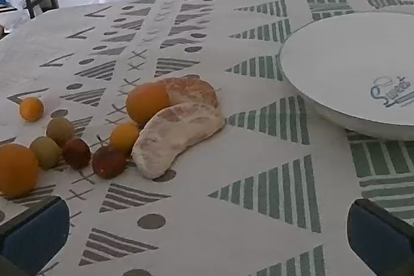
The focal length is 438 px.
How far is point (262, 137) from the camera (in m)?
0.345
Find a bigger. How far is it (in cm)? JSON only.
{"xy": [176, 137], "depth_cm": 34.4}
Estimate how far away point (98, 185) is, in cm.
32.2
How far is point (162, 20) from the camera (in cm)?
59.3
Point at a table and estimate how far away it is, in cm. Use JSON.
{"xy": [252, 225], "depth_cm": 27.0}
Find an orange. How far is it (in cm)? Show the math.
Location: (148, 103)
Opposite edges: (128, 115), (165, 86)
Span in the image = √((165 - 128)² + (115 - 86)²) = 47 px
Actual span ≈ 4.1 cm
Depth = focal length × actual span / span in the image = 438 × 4.1 / 47 = 38.2 cm
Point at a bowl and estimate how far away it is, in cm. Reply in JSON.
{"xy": [395, 76], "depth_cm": 39.0}
